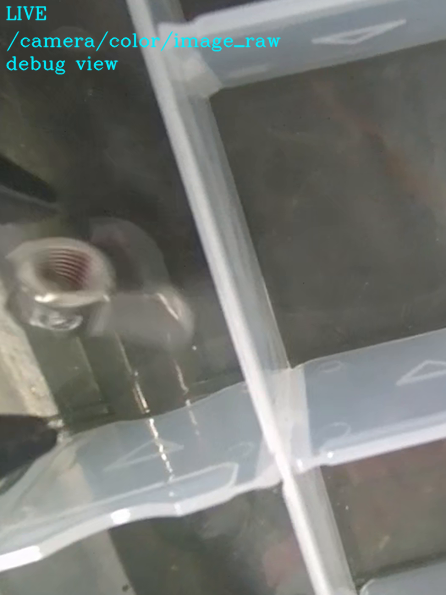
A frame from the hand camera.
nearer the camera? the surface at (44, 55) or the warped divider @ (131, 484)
It's the warped divider @ (131, 484).
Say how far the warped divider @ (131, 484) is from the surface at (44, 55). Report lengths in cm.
roughly 9.8 centimetres
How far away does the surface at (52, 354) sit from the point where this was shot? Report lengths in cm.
That's 15.8 centimetres.
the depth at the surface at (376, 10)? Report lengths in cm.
About 9.1 centimetres from the camera.
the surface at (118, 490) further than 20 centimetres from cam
no
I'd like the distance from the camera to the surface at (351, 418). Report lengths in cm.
10.8 centimetres or so.
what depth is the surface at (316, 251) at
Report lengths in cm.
Around 14.7 centimetres.
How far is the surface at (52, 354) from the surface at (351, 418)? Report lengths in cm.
Approximately 8.1 centimetres.
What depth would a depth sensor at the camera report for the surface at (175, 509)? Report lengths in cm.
Around 10.2 centimetres.
